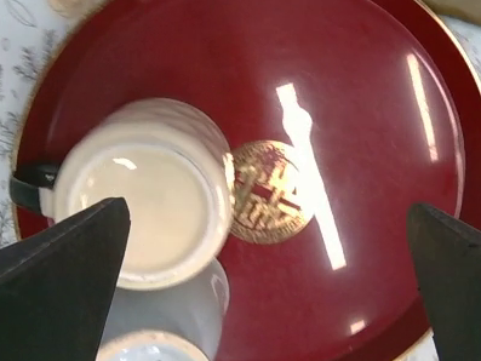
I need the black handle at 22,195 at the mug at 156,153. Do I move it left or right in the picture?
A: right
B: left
A: right
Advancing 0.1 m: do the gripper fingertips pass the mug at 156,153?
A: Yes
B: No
A: Yes
